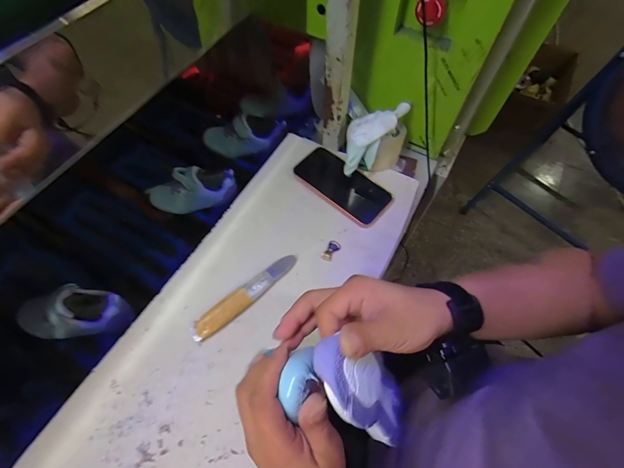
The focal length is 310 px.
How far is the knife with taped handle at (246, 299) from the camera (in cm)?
42.3
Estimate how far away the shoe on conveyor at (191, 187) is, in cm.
54.7
